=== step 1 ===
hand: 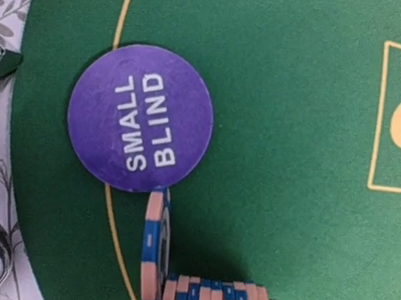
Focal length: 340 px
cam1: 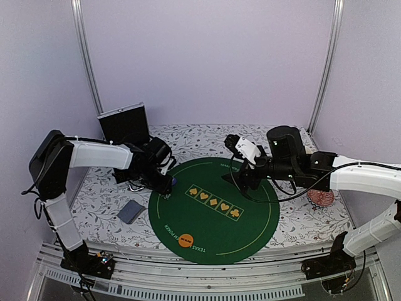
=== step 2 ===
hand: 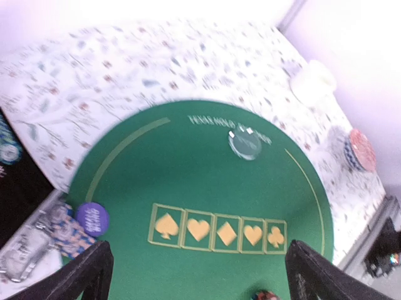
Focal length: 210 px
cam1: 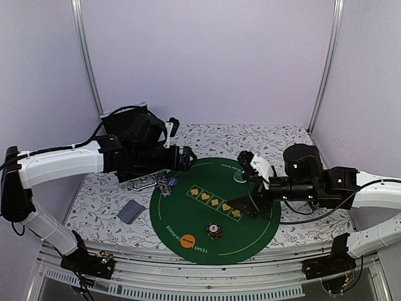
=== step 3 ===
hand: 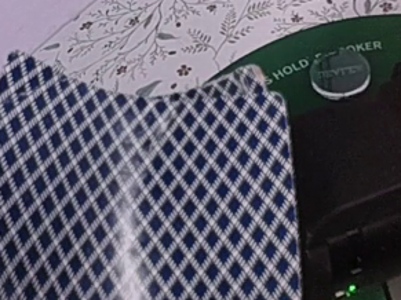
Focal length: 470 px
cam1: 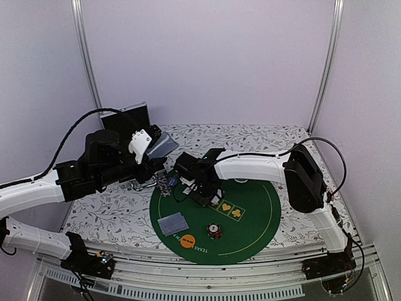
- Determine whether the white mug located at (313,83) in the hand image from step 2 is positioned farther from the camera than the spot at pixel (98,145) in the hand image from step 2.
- yes
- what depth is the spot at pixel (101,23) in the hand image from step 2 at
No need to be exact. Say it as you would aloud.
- forty-one centimetres
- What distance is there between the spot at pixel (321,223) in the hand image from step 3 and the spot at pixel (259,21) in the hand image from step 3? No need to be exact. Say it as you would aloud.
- forty-four centimetres
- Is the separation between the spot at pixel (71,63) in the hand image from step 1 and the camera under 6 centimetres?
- no
